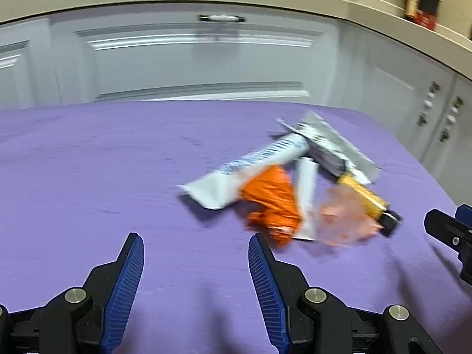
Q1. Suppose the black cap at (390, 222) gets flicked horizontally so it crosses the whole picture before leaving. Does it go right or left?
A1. left

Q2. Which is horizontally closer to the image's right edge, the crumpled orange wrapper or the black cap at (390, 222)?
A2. the black cap

